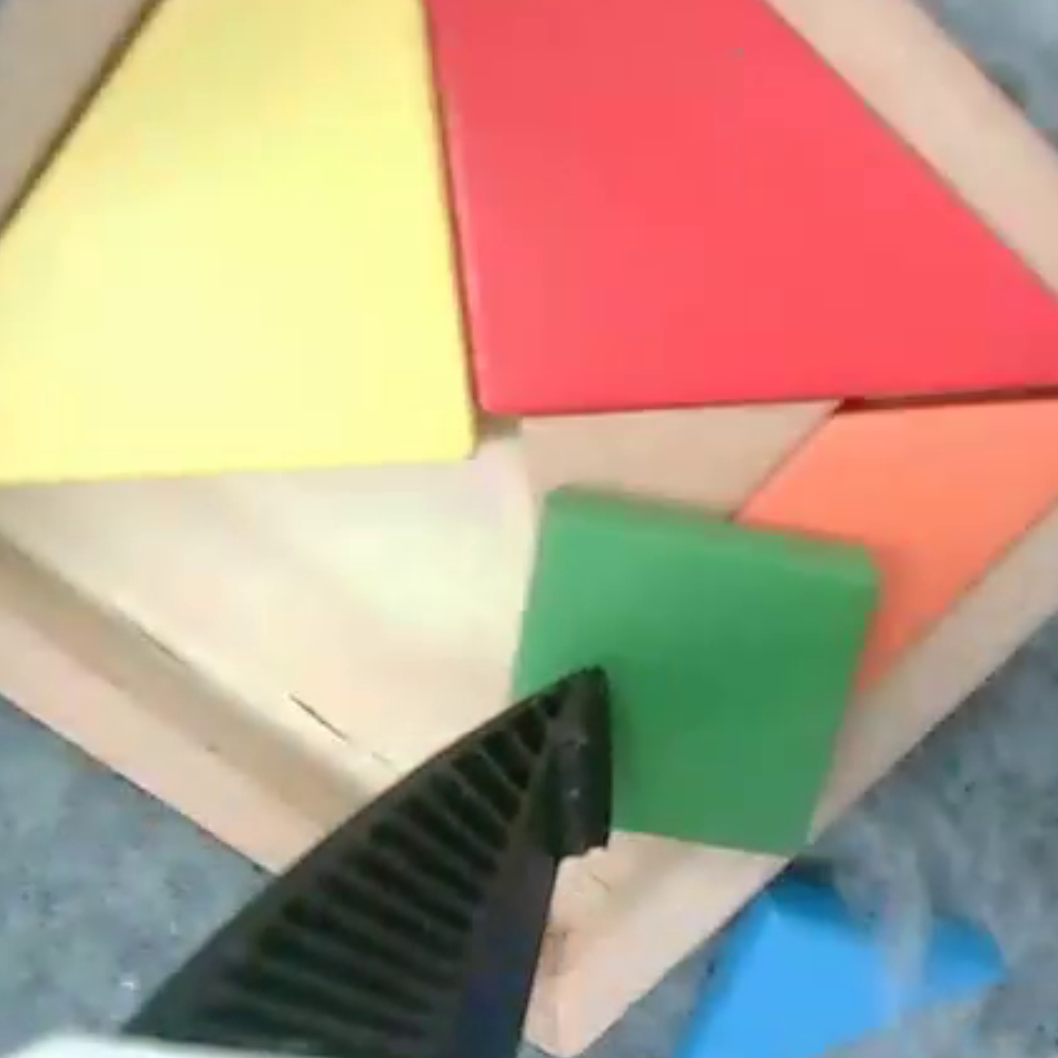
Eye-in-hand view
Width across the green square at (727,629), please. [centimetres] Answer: About 3.6 centimetres
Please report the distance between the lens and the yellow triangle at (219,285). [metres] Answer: About 0.118 metres
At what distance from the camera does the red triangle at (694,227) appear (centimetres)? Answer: About 11.6 centimetres
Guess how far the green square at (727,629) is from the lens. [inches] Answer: About 4.8 inches
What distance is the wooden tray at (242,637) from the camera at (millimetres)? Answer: About 137 millimetres
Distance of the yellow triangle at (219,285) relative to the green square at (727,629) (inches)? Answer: About 2.5 inches
